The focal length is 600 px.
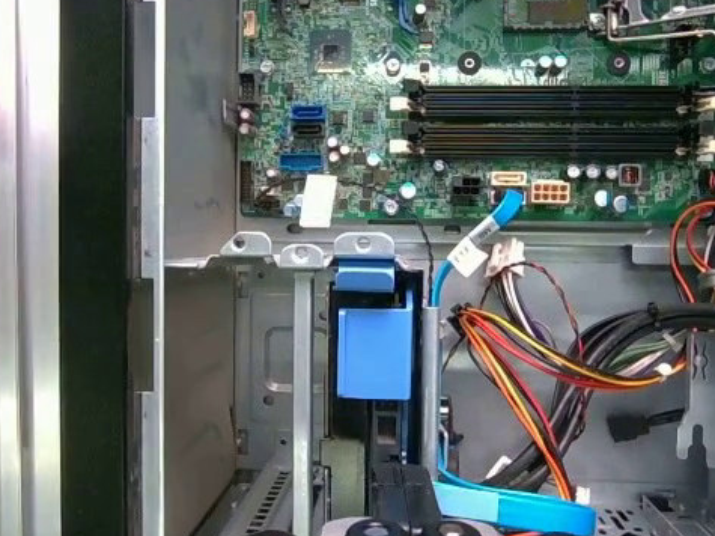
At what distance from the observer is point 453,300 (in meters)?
0.32

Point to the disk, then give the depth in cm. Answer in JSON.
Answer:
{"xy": [374, 354], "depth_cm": 17.1}

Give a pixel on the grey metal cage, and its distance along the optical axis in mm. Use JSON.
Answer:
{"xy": [273, 345], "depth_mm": 330}

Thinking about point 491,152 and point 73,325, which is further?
point 491,152

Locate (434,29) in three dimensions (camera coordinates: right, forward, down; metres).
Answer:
(0.039, 0.303, -0.122)

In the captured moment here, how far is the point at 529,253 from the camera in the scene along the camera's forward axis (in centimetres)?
31.3

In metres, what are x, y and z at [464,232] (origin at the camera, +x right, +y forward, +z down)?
(0.057, 0.315, -0.019)

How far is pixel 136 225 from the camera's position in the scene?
163 mm

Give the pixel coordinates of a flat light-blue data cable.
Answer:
[505,508]

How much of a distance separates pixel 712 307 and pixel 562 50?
0.474ft

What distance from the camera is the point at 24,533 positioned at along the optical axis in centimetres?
35.0

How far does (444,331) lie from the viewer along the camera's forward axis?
31.6 centimetres

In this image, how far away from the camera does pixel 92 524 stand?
16.2 cm

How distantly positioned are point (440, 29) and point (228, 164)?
0.423 ft

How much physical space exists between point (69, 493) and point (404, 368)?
9.8 centimetres

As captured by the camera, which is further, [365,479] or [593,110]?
[593,110]

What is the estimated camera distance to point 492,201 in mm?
299

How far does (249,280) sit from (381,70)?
13.3 cm

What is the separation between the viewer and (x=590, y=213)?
30.0cm

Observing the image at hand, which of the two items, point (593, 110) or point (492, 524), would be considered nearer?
point (492, 524)
